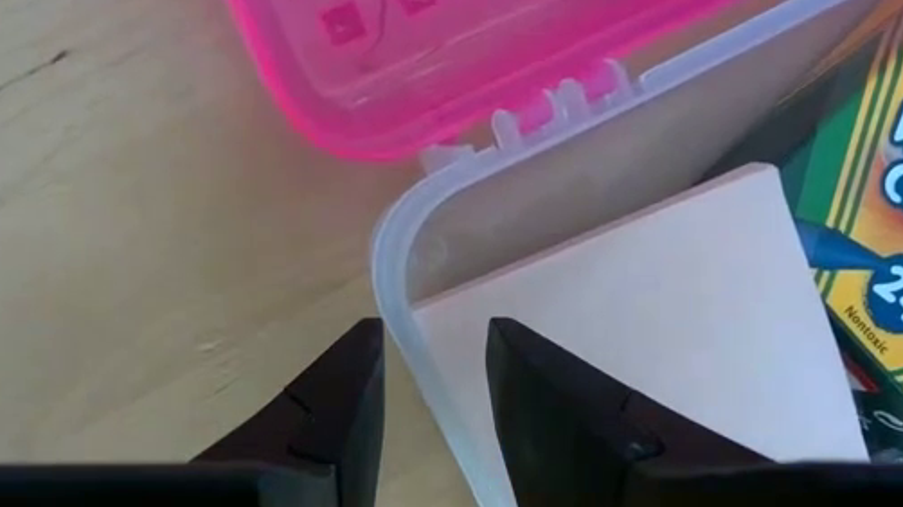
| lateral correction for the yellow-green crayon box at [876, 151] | right |
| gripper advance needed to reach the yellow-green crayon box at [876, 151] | 2.2 centimeters |
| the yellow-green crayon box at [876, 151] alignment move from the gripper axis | right: 9.3 centimeters / up: 3.3 centimeters |
